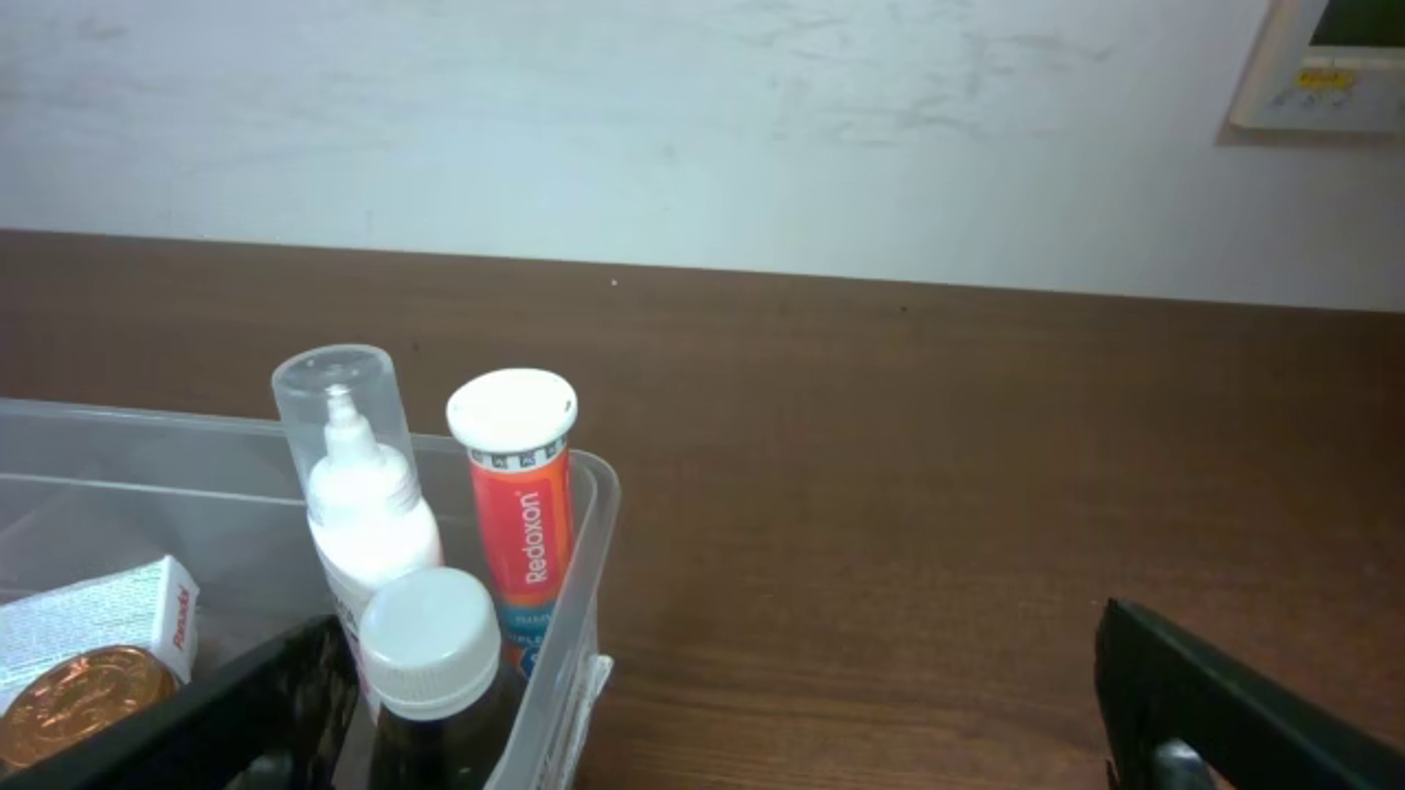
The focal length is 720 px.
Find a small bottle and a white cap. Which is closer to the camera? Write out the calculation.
Small bottle: pixel (374, 525), depth ≈ 19.3 cm
White cap: pixel (431, 639), depth ≈ 15.7 cm
Depths: 15.7 < 19.3
Closer: white cap
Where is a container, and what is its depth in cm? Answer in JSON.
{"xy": [135, 486], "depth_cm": 26.5}
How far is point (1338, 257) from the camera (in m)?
0.581
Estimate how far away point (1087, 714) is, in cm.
8.8
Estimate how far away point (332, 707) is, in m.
0.083
